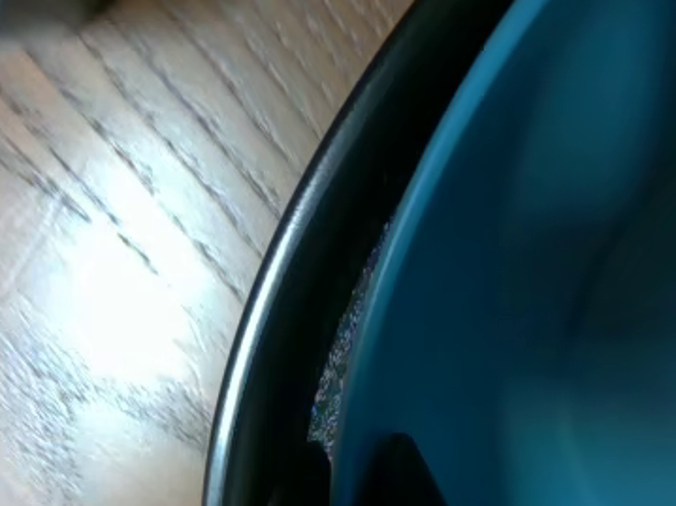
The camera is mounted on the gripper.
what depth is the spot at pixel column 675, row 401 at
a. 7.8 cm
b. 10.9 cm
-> b.
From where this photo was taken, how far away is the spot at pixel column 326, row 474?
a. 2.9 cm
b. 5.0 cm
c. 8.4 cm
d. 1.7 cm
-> c.
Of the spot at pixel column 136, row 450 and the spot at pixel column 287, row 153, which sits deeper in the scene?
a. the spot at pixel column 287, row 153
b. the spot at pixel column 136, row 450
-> b.
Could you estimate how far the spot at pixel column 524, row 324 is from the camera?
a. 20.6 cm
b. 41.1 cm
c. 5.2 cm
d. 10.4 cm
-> d.
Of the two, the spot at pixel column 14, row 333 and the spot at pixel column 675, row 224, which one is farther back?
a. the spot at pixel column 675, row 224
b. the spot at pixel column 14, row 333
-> b.
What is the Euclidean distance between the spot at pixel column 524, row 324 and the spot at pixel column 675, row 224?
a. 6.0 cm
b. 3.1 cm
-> b.
